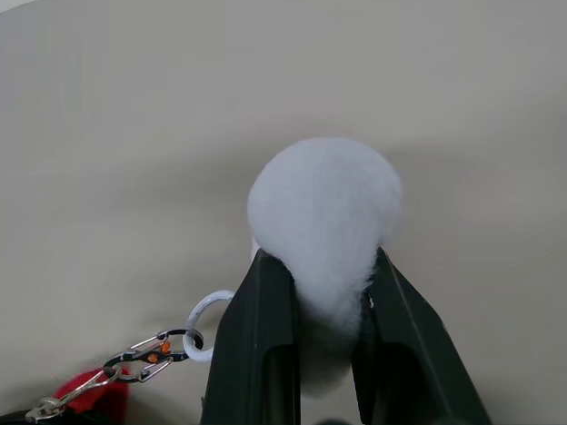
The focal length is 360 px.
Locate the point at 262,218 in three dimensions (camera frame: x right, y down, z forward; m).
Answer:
(-0.005, 0.001, 0.076)

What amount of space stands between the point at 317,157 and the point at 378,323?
34mm

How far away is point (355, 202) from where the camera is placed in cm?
7.1

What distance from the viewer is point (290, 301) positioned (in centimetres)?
6.2

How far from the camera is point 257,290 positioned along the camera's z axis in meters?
0.07

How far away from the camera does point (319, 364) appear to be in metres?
0.07

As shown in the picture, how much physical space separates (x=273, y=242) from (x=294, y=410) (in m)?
0.03

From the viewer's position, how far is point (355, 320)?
0.07 m

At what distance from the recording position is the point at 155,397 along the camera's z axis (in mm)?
142

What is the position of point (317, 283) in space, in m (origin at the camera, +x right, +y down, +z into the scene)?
(0.006, 0.013, 0.067)

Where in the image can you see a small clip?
[143, 350]

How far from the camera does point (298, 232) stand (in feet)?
0.23

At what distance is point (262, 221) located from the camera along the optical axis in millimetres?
76

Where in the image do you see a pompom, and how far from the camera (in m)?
(323, 223), 0.069 m

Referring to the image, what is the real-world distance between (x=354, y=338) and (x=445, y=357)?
0.02 meters
